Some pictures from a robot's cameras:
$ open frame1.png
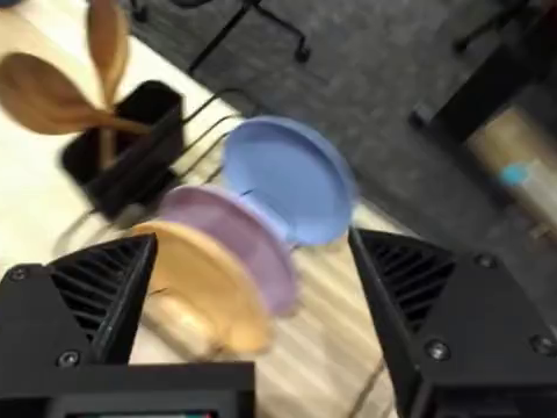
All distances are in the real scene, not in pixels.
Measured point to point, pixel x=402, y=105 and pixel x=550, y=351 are 1908 millimeters apart.
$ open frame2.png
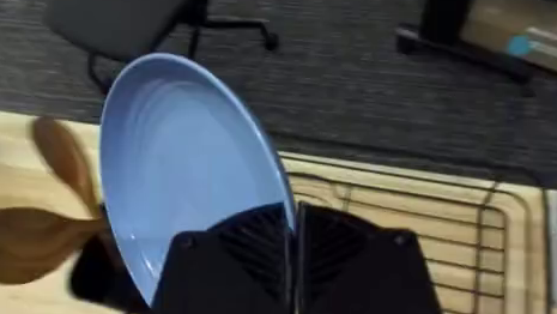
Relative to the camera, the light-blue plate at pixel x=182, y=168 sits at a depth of 231 millimeters.
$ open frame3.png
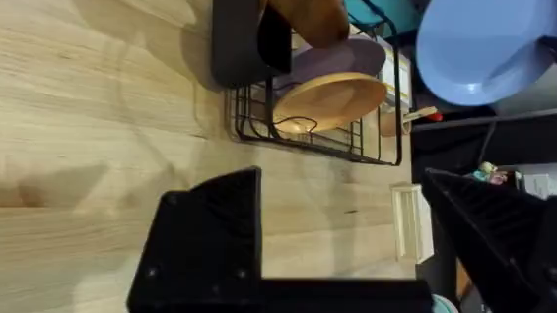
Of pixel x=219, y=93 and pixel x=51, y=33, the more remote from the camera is pixel x=219, y=93.
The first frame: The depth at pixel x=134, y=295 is 153 millimeters.
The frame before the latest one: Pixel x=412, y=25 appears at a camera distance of 1778 millimeters.
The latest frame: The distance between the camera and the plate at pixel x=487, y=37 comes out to 402 millimeters.
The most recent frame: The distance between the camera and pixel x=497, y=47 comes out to 410 millimeters.
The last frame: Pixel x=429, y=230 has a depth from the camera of 961 millimeters.
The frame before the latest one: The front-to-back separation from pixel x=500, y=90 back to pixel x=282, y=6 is 360 millimeters.
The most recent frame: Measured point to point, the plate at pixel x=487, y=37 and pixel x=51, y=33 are 452 millimeters apart.
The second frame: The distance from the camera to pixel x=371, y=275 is 139 millimeters.
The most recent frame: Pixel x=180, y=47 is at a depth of 453 millimeters.
